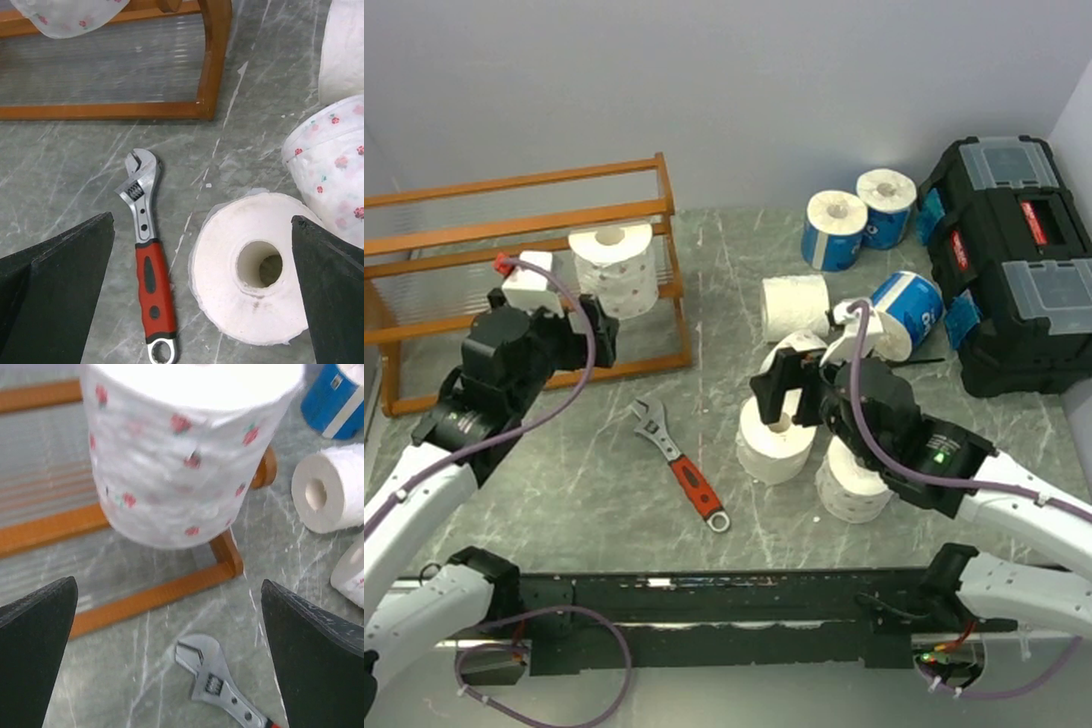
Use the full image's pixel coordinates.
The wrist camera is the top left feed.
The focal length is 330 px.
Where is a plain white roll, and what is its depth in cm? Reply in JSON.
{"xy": [252, 268], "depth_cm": 27.0}
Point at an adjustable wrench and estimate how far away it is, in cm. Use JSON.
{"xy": [146, 228], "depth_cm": 39.4}
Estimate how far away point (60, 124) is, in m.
0.507
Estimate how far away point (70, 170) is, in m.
0.471
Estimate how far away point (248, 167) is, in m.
0.388
